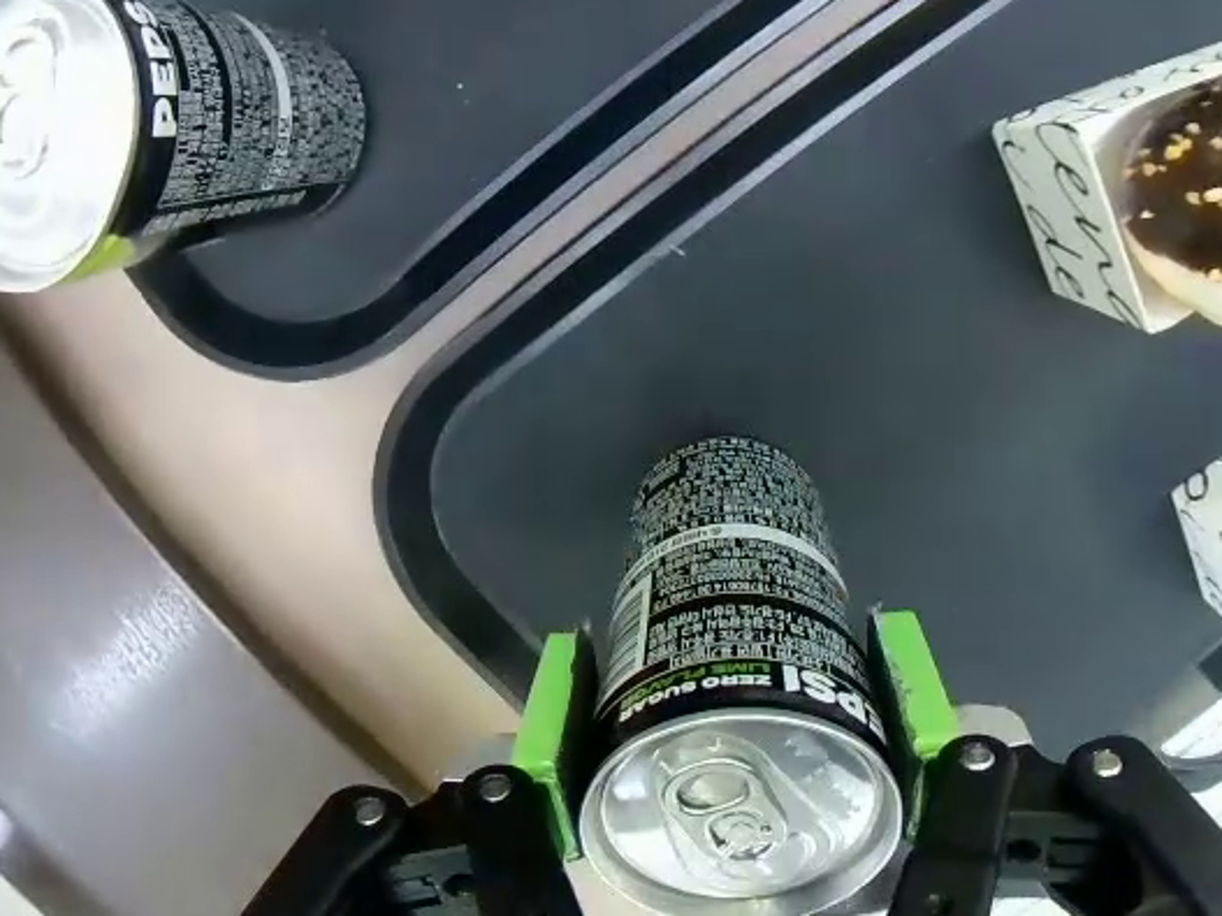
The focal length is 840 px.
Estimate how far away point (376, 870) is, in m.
0.085
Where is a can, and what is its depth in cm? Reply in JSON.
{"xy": [740, 798], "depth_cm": 11.4}
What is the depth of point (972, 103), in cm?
20.8
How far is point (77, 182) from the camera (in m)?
0.094
